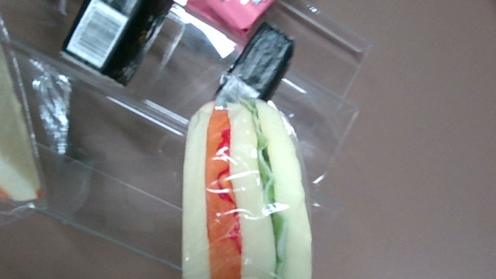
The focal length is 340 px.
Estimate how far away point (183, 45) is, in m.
0.326
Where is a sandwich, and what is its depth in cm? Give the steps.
Position in the image: (246, 216)
Endpoints: (182, 247), (310, 245)
Size in pixels = √((310 − 182)² + (247 − 245)²) = 128 px
True size ≈ 4.4 cm
Depth = focal length × true size ÷ size in pixels = 340 × 4.4 ÷ 128 = 11.7 cm
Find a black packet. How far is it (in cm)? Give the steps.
Position in the image: (125, 8)
Endpoints: (85, 0), (155, 35)
Size in pixels = √((155 − 85)² + (35 − 0)²) = 78 px
True size ≈ 4.4 cm
Depth = focal length × true size ÷ size in pixels = 340 × 4.4 ÷ 78 = 19.2 cm
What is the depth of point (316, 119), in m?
0.360
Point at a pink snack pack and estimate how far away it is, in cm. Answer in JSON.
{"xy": [234, 0], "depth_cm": 26.9}
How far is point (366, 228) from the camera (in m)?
0.382
